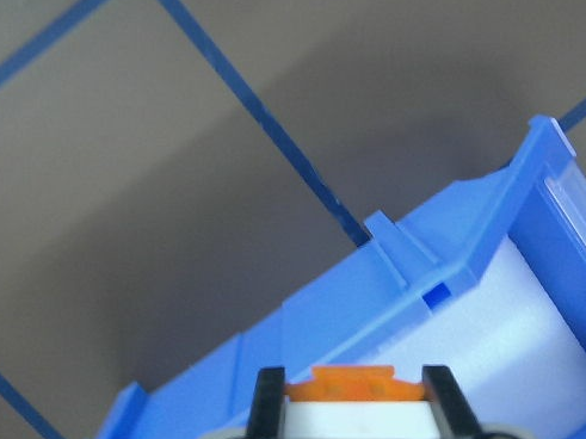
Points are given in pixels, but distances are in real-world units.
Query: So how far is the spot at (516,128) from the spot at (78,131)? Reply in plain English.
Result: The distance separating the spot at (516,128) and the spot at (78,131) is roughly 27.2 cm.
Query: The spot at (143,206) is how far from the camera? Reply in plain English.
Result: The distance between the lens and the spot at (143,206) is 34.9 cm.
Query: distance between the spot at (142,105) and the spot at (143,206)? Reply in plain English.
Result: Between the spot at (142,105) and the spot at (143,206), the distance is 6.3 cm.
